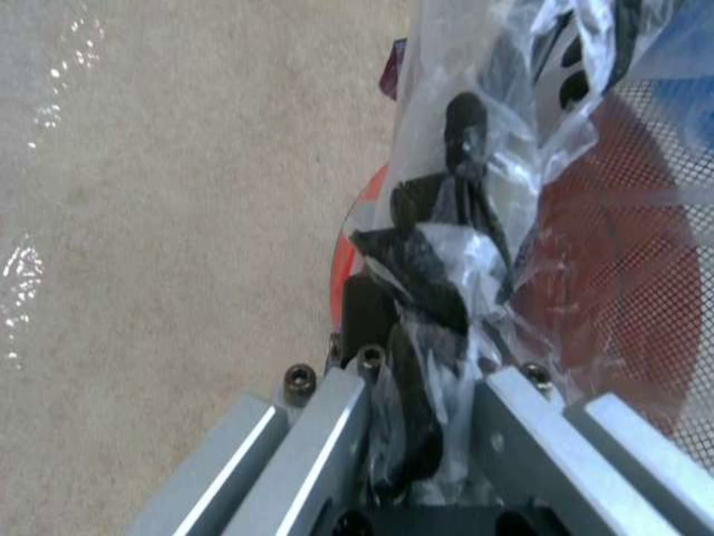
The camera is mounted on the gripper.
Prompt: Depth of point (208, 304) from the viewer? I need it in cm. Reply in plain English.
Response: Estimated at 42.5cm.

Prompt: Figure out whether point (678, 217) or point (246, 129) is nearer the camera. Reply in plain English.
Response: I'd say point (678, 217).

Prompt: Assess if point (211, 112) is at a larger distance from the camera than point (148, 471). (yes/no)
Response: yes

Prompt: Camera-to-point (27, 126) range? I need it in cm. Reply in plain English.
Response: Roughly 38.7cm.

Prompt: What's the depth of point (238, 304) in this frame? I need it in cm. Reply in plain English.
Response: Its depth is about 43.8cm.

Prompt: Let me check the distance from point (208, 304) to point (211, 112). I need it in cm. Reply in plain English.
Response: Around 18.7cm.

